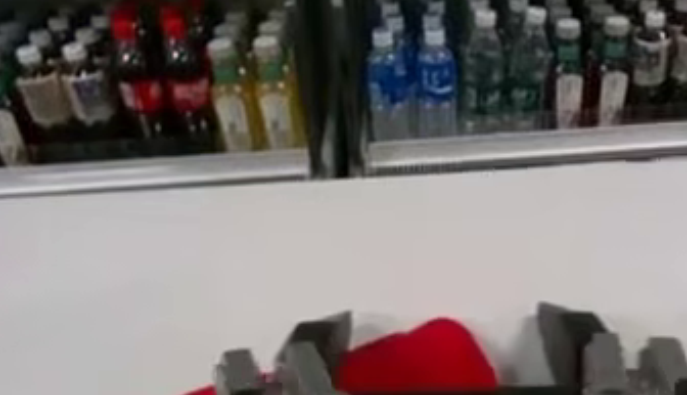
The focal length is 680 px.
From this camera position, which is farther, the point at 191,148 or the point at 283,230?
the point at 191,148

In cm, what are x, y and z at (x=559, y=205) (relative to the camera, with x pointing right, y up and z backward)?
(9.7, -0.4, -29.3)

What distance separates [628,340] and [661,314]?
20 mm

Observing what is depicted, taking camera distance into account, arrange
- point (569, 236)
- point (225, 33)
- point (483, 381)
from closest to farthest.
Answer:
point (483, 381) → point (569, 236) → point (225, 33)

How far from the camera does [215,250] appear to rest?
11.59 inches

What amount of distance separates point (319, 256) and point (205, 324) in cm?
5.2

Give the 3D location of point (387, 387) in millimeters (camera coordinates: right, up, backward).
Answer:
(15, -65, -231)

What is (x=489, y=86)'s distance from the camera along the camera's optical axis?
3.618 ft

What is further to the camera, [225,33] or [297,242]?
[225,33]

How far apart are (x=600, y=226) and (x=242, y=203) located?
0.16m

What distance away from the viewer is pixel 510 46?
107.1 cm

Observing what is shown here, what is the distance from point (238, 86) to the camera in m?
1.14

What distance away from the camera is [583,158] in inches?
42.17

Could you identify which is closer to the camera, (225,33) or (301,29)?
(301,29)

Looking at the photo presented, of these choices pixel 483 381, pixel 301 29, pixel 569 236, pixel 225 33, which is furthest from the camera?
pixel 225 33

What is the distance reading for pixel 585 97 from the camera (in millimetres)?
1109

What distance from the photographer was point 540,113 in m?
1.12

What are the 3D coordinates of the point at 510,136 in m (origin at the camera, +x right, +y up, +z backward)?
(0.275, 0.101, -1.097)

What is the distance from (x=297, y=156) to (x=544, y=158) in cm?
40.5

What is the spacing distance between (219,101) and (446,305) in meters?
0.95

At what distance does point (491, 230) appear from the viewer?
284 mm

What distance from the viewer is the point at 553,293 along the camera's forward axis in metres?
0.25

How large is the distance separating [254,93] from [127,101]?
19.3 centimetres
